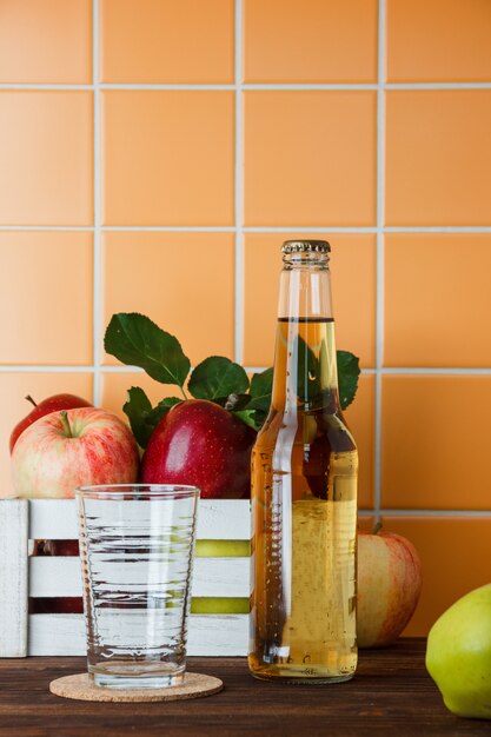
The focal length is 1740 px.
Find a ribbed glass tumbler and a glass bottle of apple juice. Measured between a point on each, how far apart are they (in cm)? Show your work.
Ribbed glass tumbler: pixel (137, 581), depth ≈ 92.8 cm
Glass bottle of apple juice: pixel (305, 495), depth ≈ 97.7 cm
Difference in the image plane ≈ 10.1 cm
Depth difference = 97.7 - 92.8 = 4.9 cm
Straight-line distance = sqrt(difference in the image plane^2 + depth difference^2) = sqrt(10.1^2 + 4.9^2) = 11.2 cm
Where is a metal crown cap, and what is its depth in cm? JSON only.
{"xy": [305, 246], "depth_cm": 97.9}
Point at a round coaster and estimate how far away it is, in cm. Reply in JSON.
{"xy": [134, 695], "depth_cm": 92.1}
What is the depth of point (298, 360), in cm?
98.2
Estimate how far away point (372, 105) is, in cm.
125.7
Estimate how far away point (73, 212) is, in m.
1.26
